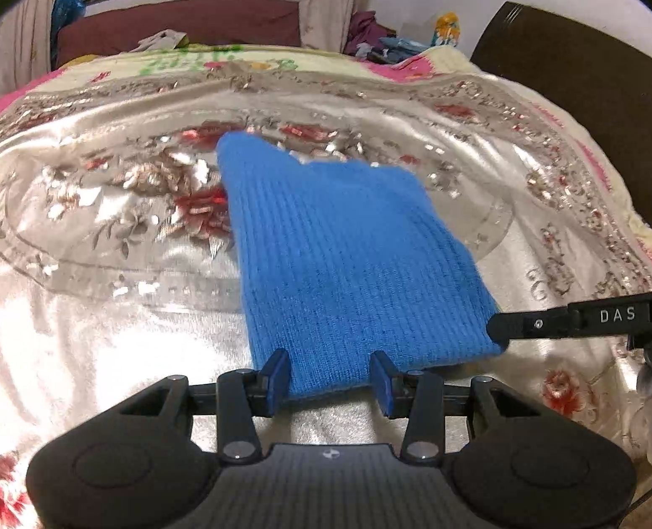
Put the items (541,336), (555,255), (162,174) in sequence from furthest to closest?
1. (555,255)
2. (162,174)
3. (541,336)

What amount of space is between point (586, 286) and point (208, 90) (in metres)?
0.705

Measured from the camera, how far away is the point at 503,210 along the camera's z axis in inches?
14.25

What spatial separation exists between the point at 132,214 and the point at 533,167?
677mm

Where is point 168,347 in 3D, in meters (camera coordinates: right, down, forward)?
(-0.099, 0.051, 0.174)

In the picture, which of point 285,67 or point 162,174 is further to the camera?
point 285,67

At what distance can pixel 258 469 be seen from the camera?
0.172ft

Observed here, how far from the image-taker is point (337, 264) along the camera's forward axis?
7.53 inches

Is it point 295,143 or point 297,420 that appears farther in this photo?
point 295,143

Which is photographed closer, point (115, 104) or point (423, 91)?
point (115, 104)

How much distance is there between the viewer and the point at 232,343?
0.188 m

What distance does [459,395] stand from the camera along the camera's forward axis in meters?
0.091

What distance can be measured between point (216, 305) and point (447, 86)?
0.894 m

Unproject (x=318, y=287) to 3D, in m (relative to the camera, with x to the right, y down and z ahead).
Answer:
(-0.005, 0.013, 0.182)

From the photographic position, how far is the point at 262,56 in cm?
81.5

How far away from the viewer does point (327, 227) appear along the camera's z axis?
0.686 feet

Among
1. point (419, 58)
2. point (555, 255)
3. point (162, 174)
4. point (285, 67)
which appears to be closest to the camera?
point (162, 174)

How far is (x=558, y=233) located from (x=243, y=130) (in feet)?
1.609

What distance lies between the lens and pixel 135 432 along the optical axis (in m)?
0.056

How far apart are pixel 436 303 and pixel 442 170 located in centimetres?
30.5

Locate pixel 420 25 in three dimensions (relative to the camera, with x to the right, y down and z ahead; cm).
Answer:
(56.4, -147.9, 145.0)

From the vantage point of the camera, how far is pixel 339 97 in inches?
23.26

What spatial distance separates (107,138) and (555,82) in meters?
1.346
